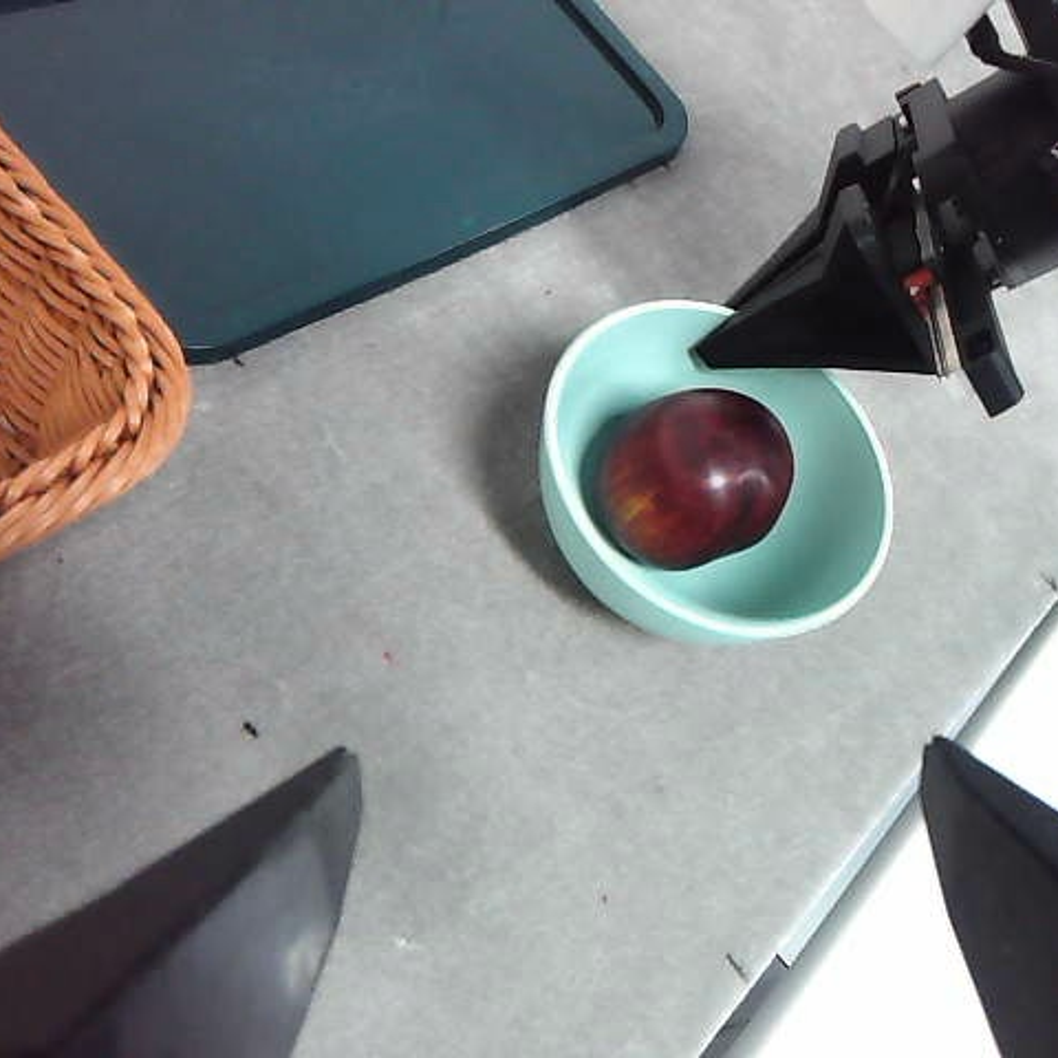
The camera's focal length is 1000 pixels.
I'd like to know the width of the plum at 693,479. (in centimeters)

Somewhere near 6.5 centimeters.

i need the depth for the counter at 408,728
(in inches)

I'd estimate 11.7 inches.

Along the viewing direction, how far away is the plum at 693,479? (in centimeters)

About 31.2 centimeters.

